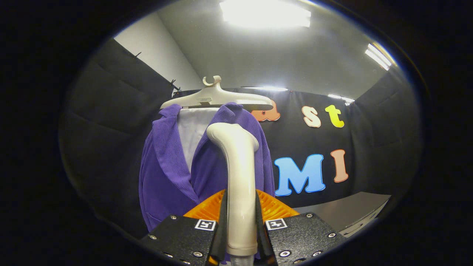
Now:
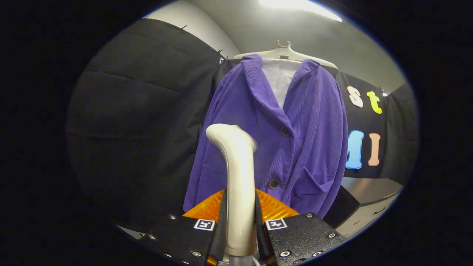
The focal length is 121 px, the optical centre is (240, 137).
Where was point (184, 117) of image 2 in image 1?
[138, 159]
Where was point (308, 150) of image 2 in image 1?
hidden
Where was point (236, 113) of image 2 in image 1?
[154, 182]
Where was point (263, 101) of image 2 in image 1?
[168, 174]
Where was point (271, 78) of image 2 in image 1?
[185, 139]
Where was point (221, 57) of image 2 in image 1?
[174, 89]
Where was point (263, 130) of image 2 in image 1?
[175, 199]
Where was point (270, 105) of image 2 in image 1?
[174, 178]
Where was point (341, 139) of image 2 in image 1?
hidden
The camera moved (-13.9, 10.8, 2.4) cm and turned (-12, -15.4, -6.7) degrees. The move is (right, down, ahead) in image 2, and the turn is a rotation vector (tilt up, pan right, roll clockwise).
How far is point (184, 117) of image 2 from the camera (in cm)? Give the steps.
Same point in image 1: (138, 159)
Lens distortion: too large to triangulate
Depth by eye ≈ 73.4 cm
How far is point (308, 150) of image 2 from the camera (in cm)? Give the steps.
Same point in image 1: hidden, so can't triangulate
Depth by eye ≈ 19.9 cm
